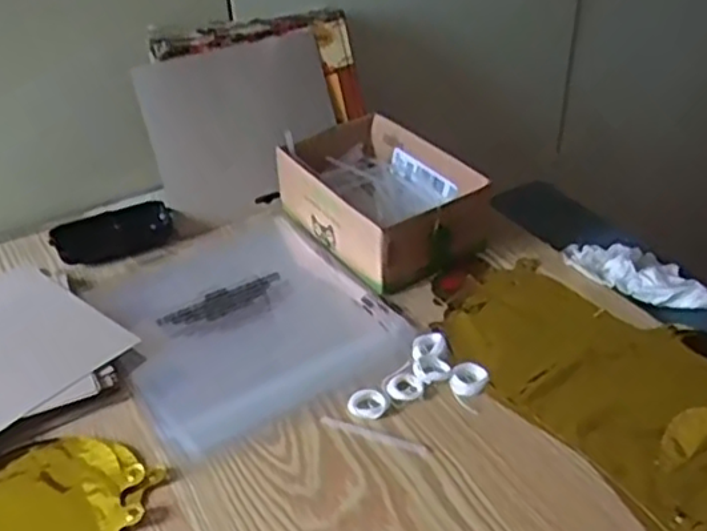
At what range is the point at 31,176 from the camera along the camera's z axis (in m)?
0.783

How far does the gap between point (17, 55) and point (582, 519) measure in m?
0.635

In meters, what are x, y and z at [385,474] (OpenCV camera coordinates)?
(0.022, 0.142, 0.524)

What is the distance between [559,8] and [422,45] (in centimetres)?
20.6

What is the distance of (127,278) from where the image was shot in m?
0.722

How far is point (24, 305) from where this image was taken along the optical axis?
671mm

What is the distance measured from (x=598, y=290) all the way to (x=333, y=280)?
236 mm

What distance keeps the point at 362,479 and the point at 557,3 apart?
76.3 cm

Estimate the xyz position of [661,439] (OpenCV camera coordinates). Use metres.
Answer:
(0.214, 0.121, 0.532)

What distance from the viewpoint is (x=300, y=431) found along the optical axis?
56.0cm

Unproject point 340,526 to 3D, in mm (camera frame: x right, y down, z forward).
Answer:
(-8, 167, 491)

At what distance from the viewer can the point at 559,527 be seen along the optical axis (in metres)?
0.482

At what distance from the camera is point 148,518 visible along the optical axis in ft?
1.649

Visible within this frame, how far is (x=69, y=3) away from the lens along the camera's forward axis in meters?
0.734

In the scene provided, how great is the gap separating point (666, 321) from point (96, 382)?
477mm

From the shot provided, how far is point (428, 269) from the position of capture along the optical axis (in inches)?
27.15

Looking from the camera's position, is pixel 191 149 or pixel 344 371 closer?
pixel 344 371

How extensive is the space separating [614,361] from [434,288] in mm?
166

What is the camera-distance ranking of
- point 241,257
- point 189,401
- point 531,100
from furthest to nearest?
point 531,100 > point 241,257 > point 189,401

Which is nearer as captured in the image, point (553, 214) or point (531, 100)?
point (553, 214)

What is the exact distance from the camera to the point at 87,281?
28.24 inches

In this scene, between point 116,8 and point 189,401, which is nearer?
point 189,401

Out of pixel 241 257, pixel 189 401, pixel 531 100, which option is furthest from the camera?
pixel 531 100
